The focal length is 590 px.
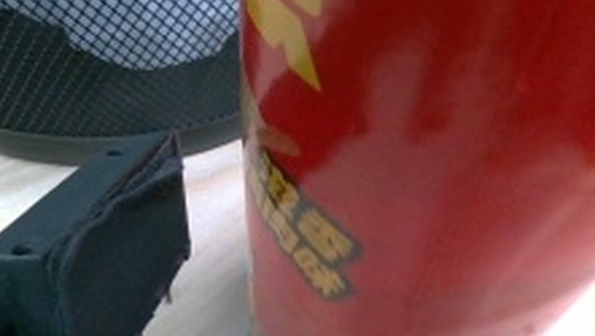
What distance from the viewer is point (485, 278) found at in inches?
3.21

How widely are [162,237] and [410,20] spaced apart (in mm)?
54

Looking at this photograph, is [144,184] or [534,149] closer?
[534,149]

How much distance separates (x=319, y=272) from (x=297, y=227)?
17 mm

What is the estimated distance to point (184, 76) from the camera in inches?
7.40

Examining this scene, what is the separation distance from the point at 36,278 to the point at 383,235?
0.134ft

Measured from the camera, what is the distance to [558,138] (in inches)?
2.35

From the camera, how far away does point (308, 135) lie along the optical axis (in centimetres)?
7.0

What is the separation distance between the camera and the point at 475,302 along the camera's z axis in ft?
0.284

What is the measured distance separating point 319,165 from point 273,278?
29 mm

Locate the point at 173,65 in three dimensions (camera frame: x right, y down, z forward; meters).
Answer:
(-0.037, -0.031, 0.183)

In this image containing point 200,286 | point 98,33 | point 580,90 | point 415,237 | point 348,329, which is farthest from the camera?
point 200,286

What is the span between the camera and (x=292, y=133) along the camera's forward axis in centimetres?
7.1

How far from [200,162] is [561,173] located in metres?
0.168

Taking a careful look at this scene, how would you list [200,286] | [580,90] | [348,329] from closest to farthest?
[580,90]
[348,329]
[200,286]

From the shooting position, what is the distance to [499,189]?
6.7 centimetres

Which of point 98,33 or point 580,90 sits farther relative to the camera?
point 98,33

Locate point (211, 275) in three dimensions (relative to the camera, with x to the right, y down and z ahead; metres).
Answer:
(-0.026, 0.034, 0.193)

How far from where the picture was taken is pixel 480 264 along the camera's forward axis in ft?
0.258

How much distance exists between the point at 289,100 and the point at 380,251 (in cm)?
2.5

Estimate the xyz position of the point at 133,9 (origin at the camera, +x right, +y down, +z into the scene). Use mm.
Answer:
(-44, -43, 162)

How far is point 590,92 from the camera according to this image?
0.055m

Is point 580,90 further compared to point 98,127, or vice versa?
point 98,127
